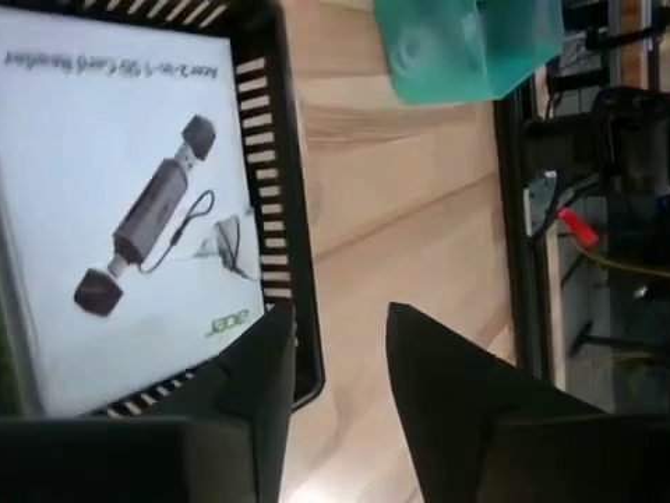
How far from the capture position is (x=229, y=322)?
173 mm

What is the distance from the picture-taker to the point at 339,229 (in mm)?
278

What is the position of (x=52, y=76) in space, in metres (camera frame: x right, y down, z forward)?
(-0.080, -0.050, 0.122)

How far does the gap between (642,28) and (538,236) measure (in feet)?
3.315

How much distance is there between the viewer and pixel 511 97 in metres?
0.449

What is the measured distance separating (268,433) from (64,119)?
0.111 m

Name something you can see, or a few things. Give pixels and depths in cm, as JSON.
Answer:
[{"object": "card", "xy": [115, 210], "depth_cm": 13.7}]

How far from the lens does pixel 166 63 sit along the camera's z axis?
0.148 m

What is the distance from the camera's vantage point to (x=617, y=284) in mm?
4130

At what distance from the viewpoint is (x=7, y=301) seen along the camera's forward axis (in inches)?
4.62

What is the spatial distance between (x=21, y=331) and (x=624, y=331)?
15.986 ft

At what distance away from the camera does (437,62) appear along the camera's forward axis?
0.968 ft

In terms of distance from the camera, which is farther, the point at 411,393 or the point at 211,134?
the point at 211,134

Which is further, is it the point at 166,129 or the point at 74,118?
the point at 166,129

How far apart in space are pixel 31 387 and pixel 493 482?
123mm

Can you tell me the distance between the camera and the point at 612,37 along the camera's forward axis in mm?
1185

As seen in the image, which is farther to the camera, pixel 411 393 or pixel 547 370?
pixel 547 370

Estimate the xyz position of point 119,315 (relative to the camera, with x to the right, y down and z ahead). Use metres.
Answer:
(-0.069, 0.020, 0.140)
